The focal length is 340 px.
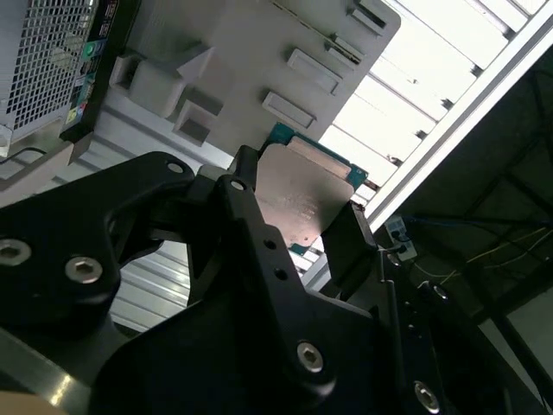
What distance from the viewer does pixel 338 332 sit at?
0.080 metres

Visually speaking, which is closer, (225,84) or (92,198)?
(92,198)

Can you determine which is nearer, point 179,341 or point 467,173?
point 179,341

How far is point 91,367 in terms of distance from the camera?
55mm

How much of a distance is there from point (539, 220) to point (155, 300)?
148.8 centimetres

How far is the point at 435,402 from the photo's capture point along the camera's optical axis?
2.60 inches

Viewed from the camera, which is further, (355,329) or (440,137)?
(440,137)

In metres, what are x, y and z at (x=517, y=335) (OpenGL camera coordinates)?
(0.859, -0.459, -1.200)

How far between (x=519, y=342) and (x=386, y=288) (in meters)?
1.409

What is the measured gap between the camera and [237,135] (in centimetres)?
37.7

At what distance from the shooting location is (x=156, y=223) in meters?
0.100

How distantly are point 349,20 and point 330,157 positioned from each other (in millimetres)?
239

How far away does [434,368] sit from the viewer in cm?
7.4

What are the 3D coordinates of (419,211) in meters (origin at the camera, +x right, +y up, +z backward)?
(0.570, -0.022, -1.346)

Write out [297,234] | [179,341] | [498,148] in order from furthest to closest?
[498,148]
[297,234]
[179,341]

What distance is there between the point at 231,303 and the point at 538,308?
57.53 inches

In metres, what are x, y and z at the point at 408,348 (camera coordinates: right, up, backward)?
(0.030, -0.032, -0.076)

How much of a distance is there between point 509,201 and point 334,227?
4.792ft

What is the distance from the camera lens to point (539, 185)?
127.5 centimetres

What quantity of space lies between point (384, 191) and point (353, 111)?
109 mm

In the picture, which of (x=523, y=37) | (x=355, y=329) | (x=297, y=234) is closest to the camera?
(x=355, y=329)

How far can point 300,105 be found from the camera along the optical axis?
1.167 feet

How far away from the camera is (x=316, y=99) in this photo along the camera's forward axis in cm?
35.3
